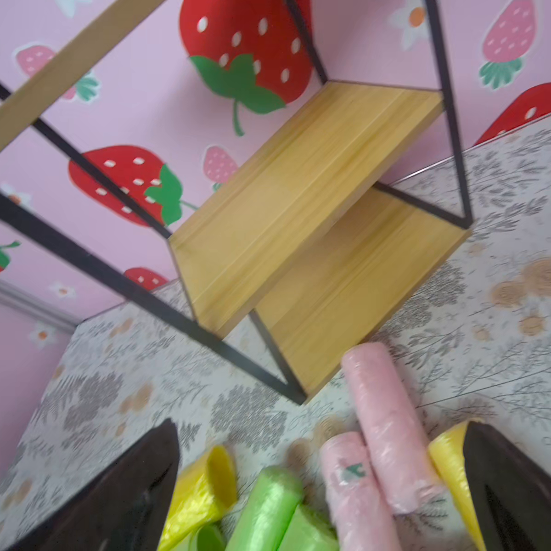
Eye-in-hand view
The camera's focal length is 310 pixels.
the yellow roll @ (205, 488) forward separation from the jaw tips along the tool axis: 13.9 centimeters.
viewer distance to the green roll @ (276, 494): 30.3 centimeters.
fingertip-to-pink roll @ (392, 429) distance: 20.6 centimeters.
wrist frame vert delta from the tool axis to the green roll @ (276, 494): 23.2 centimeters down.
